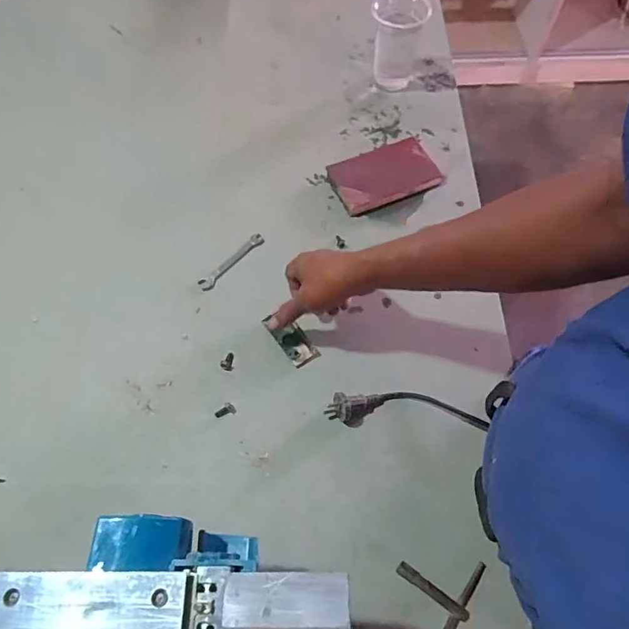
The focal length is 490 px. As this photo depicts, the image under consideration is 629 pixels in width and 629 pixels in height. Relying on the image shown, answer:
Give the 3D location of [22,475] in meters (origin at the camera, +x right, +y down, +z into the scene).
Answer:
(-0.338, 0.187, 0.541)

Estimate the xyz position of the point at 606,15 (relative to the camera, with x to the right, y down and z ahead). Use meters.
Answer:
(1.258, -1.281, 2.249)

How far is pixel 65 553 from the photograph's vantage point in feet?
1.612

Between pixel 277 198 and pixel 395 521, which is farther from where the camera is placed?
pixel 277 198

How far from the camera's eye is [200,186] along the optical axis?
0.761 meters

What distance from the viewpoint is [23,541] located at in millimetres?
504

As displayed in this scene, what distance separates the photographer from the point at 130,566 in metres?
0.353

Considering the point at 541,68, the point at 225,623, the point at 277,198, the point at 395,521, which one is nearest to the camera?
the point at 225,623

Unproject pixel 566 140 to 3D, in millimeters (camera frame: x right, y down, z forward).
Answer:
(1044, -711, 2114)

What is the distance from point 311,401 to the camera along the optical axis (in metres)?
0.584

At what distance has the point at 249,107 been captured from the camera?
82.2 centimetres

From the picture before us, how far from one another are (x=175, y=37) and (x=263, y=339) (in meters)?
0.663

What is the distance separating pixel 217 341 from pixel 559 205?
412 mm

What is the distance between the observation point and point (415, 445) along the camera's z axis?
56.0 cm

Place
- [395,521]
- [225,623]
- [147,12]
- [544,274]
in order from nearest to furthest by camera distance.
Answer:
[225,623] < [544,274] < [395,521] < [147,12]

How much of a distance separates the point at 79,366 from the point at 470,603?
53.1 centimetres

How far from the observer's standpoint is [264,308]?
64.8 centimetres

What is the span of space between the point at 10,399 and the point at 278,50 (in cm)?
73.6

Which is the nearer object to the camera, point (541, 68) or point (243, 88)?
point (243, 88)

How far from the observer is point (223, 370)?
0.604 metres

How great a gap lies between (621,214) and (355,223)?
40.4 centimetres

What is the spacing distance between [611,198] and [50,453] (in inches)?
24.03
